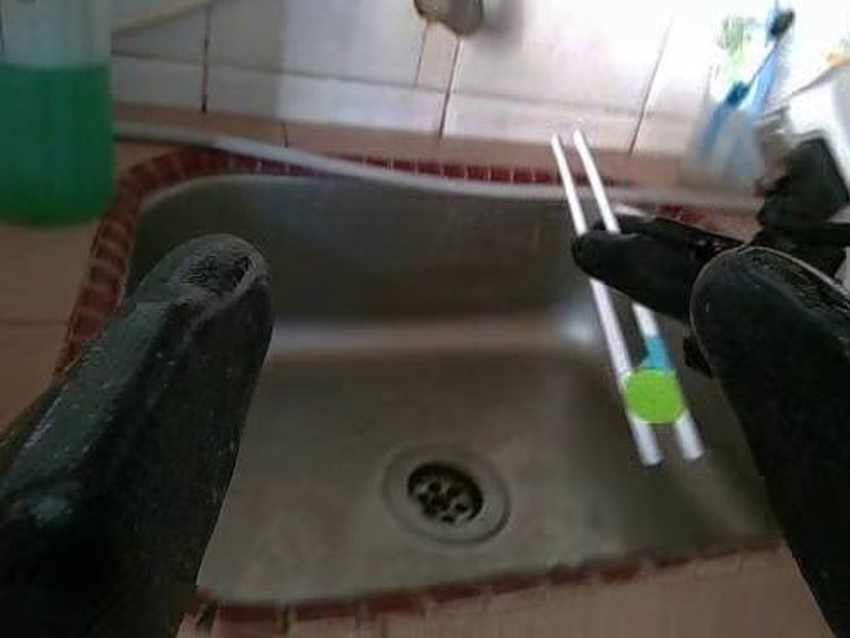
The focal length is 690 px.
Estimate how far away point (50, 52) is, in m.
0.30
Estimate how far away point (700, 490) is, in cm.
47.1
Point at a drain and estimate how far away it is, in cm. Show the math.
Position in the image: (442, 492)
Edges: (384, 494), (506, 494)
Size in pixels = 506 - 384 = 122 px
Actual size ~ 8.2 cm
Depth = focal length * actual size / size in pixels = 690 * 8.2 / 122 = 46.4 cm
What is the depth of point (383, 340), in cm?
54.1
